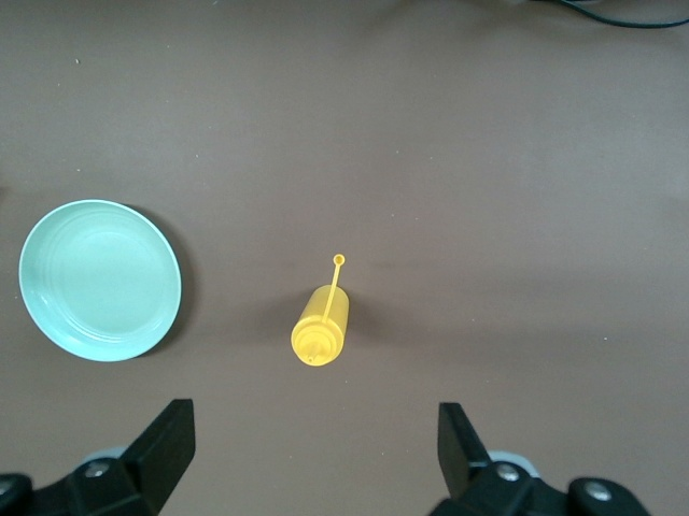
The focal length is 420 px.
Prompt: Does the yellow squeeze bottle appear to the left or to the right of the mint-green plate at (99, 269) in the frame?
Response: Right.

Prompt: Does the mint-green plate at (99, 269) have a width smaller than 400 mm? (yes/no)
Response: Yes.

